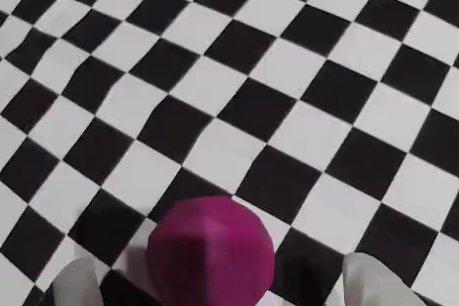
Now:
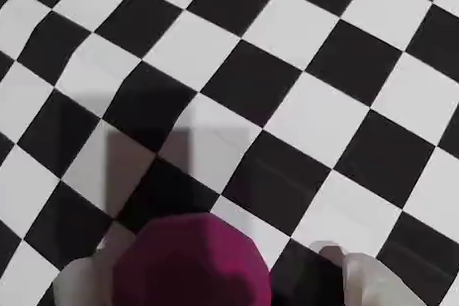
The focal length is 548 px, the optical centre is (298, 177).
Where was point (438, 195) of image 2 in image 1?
[411, 190]
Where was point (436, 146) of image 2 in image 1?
[408, 152]
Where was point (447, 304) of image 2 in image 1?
[422, 277]
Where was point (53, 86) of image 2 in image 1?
[94, 115]
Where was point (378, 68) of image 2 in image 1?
[358, 96]
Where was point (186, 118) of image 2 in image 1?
[205, 137]
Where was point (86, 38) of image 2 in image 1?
[121, 77]
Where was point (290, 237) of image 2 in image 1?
[290, 225]
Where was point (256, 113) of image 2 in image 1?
[261, 131]
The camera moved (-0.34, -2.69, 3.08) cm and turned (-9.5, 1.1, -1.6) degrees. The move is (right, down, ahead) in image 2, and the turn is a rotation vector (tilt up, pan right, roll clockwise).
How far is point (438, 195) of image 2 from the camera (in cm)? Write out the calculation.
Match in image 1: (411, 190)
Lens distortion: too large to triangulate
Estimated depth ≈ 13.4 cm
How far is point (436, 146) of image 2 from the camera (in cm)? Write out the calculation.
Match in image 1: (408, 152)
Lens distortion: too large to triangulate
Estimated depth ≈ 13.8 cm
